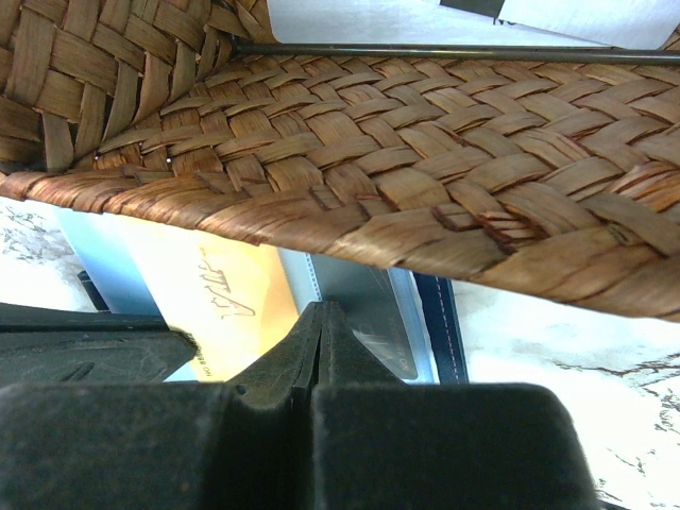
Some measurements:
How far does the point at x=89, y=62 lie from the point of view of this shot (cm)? 7.8 cm
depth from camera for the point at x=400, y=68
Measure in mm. 100 mm
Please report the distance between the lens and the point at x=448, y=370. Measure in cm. 14.5 cm
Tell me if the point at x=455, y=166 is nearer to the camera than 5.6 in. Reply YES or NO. YES
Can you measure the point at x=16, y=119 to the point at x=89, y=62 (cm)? 1.9 cm
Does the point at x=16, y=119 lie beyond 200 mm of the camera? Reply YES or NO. NO
